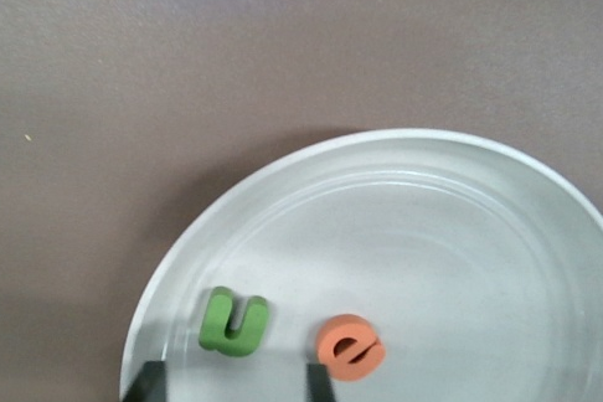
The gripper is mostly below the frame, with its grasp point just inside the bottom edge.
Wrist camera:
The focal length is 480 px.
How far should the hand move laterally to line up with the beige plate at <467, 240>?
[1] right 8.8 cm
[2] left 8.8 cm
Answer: [1]
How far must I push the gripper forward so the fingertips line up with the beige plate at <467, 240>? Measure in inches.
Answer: 1.1 in
